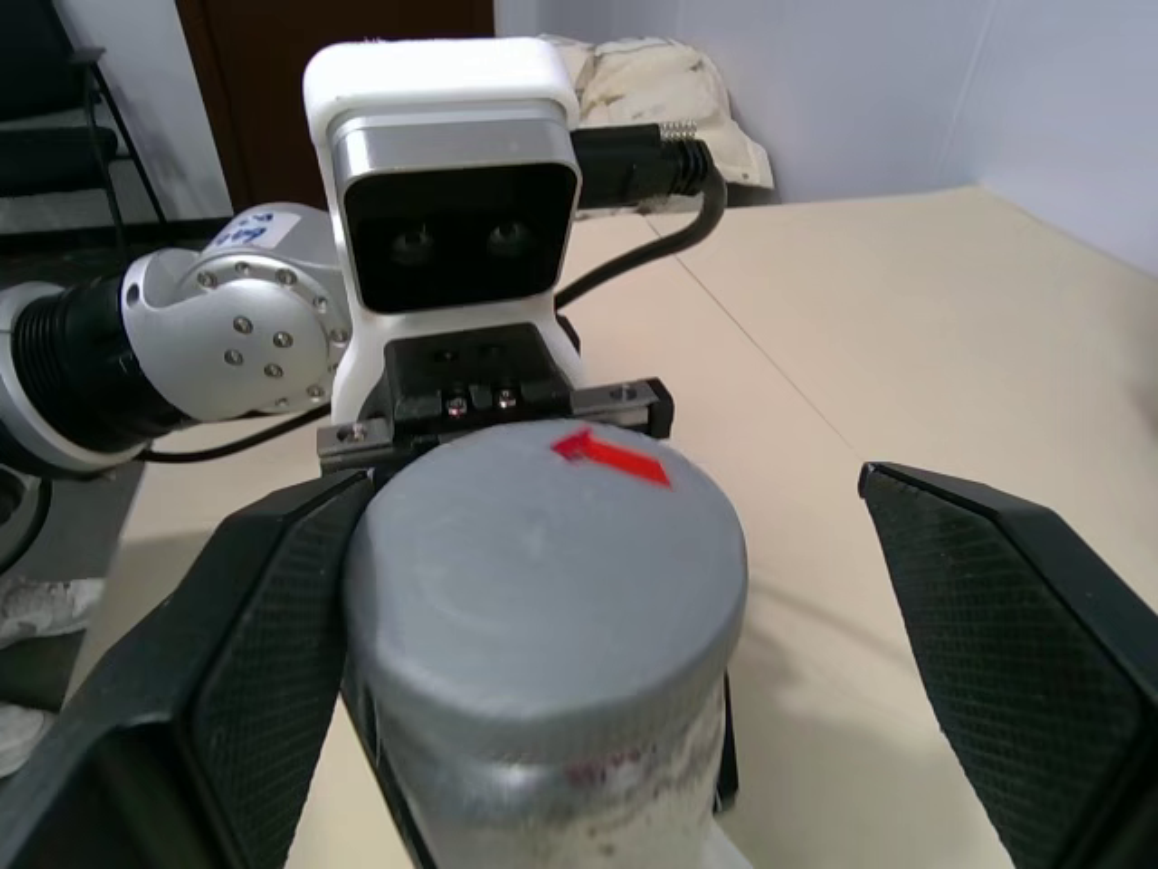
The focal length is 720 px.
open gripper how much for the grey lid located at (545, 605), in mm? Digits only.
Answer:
46
